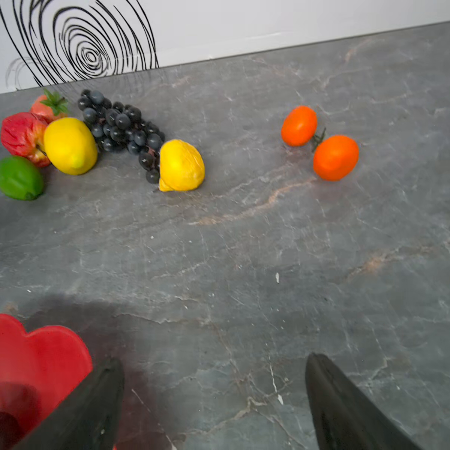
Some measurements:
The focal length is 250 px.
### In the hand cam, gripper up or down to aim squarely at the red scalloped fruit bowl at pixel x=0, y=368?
To point right at the red scalloped fruit bowl, the image-frame shift for the gripper is down.

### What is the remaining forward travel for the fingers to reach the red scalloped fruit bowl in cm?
Depth-wise, along the approach, the red scalloped fruit bowl lies in front of the fingers by 8.4 cm.

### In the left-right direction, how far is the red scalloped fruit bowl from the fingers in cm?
To line the gripper up with the red scalloped fruit bowl, it needs to move 18.5 cm left.

